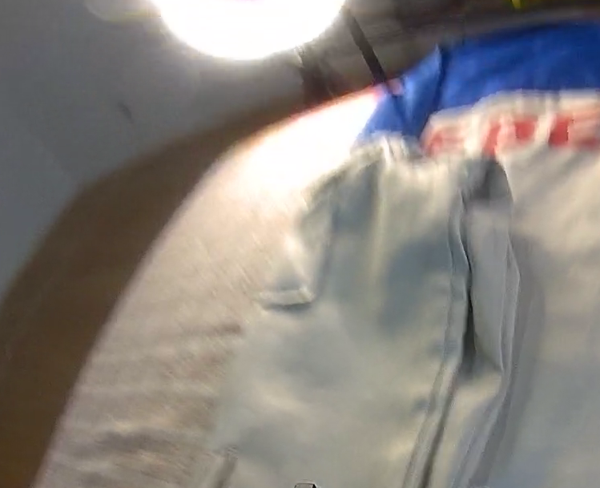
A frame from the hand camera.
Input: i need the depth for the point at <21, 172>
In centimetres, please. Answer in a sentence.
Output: In camera coordinates, the point at <21, 172> has a depth of 231.4 centimeters.
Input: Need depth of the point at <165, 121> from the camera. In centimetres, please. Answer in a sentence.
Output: The point at <165, 121> has a depth from the camera of 209.7 centimeters.
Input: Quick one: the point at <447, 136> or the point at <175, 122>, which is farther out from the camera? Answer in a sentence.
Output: Between the point at <447, 136> and the point at <175, 122>, the one that lies farther from the camera is the point at <175, 122>.
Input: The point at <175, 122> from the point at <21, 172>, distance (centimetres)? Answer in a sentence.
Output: From the point at <175, 122> to the point at <21, 172> it is 95.1 centimeters.
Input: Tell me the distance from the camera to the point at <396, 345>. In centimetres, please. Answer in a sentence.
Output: The point at <396, 345> has a depth from the camera of 24.7 centimeters.
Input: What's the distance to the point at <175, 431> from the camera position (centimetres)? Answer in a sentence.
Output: The point at <175, 431> has a depth from the camera of 31.1 centimeters.
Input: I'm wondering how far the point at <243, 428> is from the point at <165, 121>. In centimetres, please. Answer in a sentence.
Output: The straight-line distance between the point at <165, 121> and the point at <243, 428> is 202.8 centimeters.
